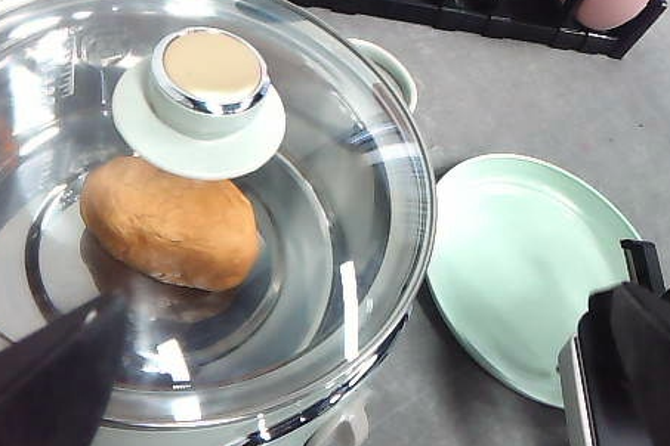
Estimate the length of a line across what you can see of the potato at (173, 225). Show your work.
Actual span ≈ 9.0 cm
Opposite edges: (81, 202), (257, 246)
Apparent span = √((257 − 81)² + (246 − 202)²) = 181 px
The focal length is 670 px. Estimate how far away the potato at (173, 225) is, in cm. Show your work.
Depth = focal length × actual span ÷ apparent span = 670 × 9.0 ÷ 181 = 33.3 cm
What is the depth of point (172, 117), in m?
0.265
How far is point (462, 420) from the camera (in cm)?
42.5
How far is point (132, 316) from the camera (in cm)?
35.5
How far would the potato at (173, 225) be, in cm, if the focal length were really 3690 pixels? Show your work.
Depth = focal length × actual span ÷ apparent span = 3690 × 9.0 ÷ 181 = 183.5 cm
